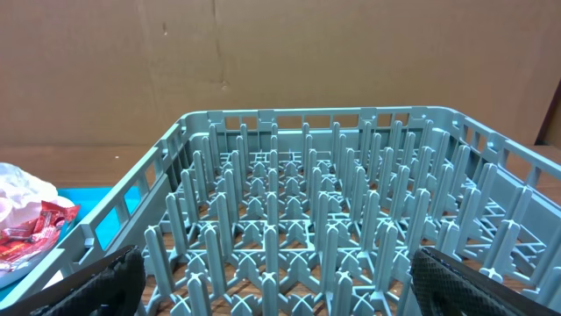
the point at <478, 101> distance from lens (m) = 0.589
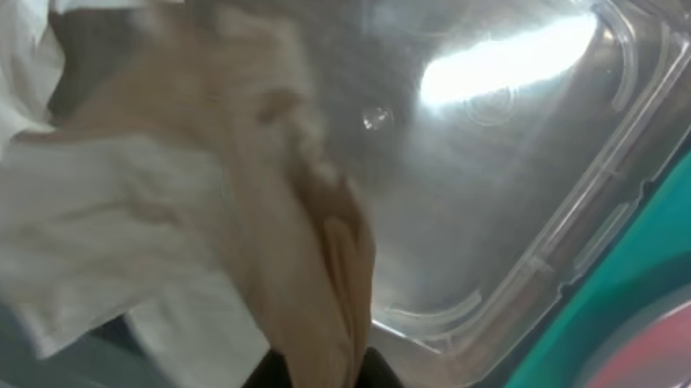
the point at <596, 179> distance from lens (m) = 0.211
